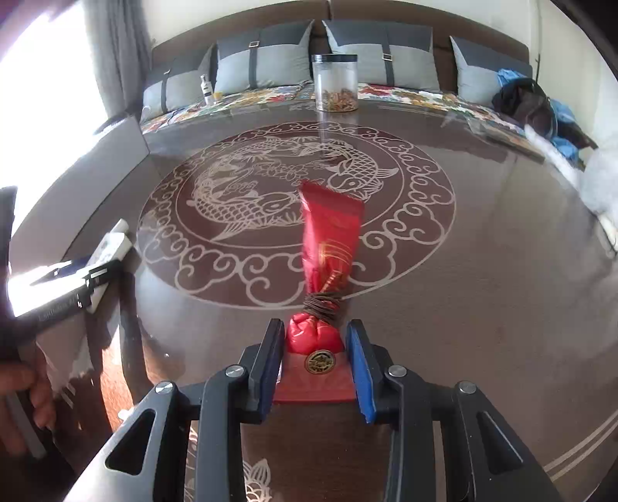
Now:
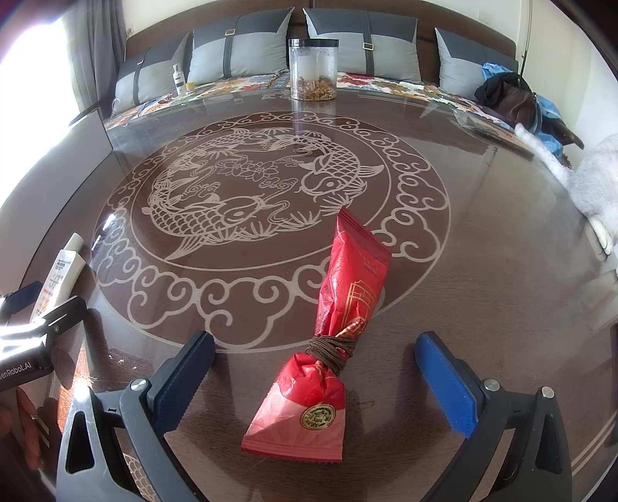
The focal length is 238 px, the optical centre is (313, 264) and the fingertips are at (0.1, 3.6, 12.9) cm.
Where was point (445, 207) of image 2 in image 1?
[450, 202]
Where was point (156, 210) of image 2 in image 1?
[200, 202]
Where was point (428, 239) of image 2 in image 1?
[434, 227]
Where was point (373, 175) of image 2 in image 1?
[389, 176]
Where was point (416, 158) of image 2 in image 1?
[427, 162]
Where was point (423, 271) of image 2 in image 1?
[428, 251]
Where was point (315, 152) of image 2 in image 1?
[339, 157]
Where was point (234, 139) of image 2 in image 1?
[267, 145]
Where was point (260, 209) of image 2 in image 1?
[293, 202]
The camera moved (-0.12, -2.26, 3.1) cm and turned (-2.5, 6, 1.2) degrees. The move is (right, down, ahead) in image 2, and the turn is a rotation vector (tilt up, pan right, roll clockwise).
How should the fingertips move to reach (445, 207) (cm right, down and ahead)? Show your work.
Same point in image 1: (450, 202)
Lens distortion: too large to triangulate
Depth by eye ~ 17.4 cm
Right of the camera ~ 11.1 cm
Down from the camera ~ -4.8 cm
From the fingertips = (right, down, depth) - fingertips = (11.1, -4.8, 17.4) - (0.1, 3.6, 12.9) = (11.0, -8.4, 4.5) cm
Between the fingers? no
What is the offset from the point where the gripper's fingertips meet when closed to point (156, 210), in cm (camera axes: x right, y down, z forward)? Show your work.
Same point in image 1: (200, 202)
Lens distortion: too large to triangulate
Depth by eye ~ 17.6 cm
Right of the camera ~ -14.1 cm
Down from the camera ~ -4.9 cm
From the fingertips = (right, down, depth) - fingertips = (-14.1, -4.9, 17.6) - (0.1, 3.6, 12.9) = (-14.2, -8.5, 4.7) cm
Between the fingers? no
